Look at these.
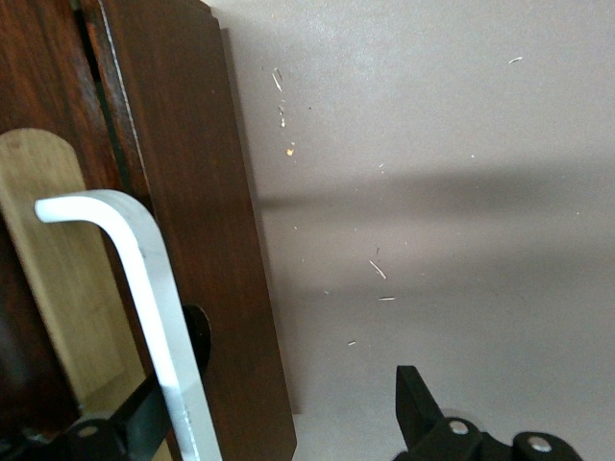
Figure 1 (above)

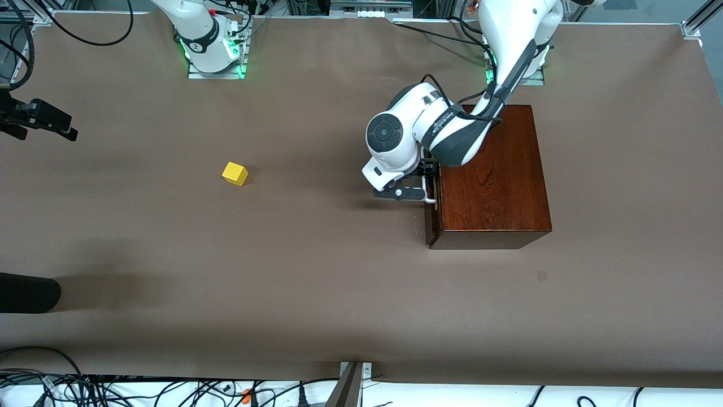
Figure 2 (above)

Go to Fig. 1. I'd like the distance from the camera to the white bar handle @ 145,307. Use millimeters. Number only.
115

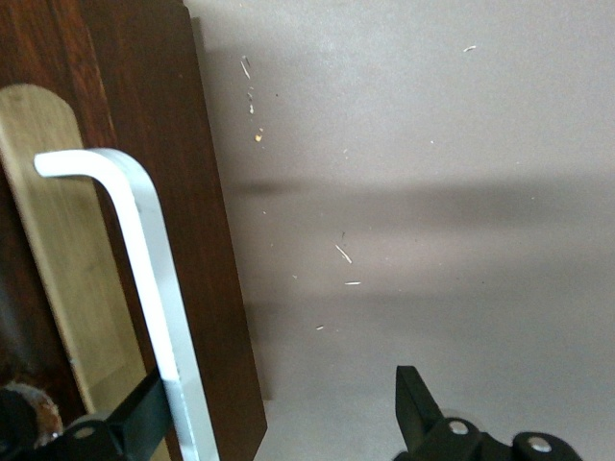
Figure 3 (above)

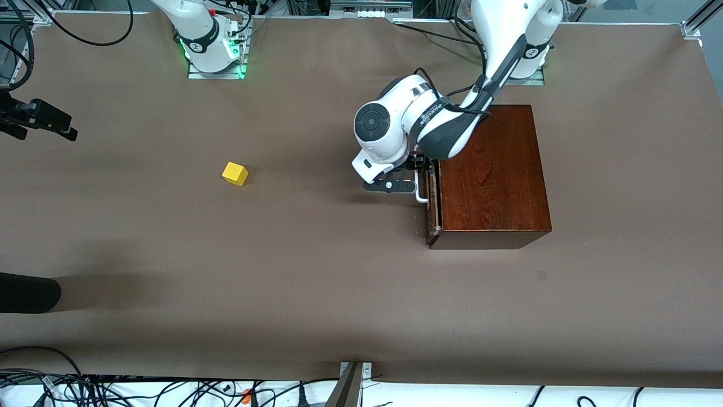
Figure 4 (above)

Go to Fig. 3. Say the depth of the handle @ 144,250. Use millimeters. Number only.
126

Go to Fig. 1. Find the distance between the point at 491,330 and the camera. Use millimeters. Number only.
258

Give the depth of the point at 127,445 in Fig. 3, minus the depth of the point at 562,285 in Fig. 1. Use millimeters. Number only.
-148

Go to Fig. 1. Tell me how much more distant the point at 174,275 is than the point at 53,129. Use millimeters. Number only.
46

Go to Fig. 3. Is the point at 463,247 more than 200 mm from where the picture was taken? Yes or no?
Yes

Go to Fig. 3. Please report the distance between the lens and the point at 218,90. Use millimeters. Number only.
256

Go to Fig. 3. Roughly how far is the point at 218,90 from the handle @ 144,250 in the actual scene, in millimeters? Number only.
168

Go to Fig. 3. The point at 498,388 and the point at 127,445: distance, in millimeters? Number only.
266

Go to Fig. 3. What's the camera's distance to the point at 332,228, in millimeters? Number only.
266

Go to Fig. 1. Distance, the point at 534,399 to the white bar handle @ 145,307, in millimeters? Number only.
278

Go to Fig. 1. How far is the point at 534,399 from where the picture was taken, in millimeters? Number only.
266

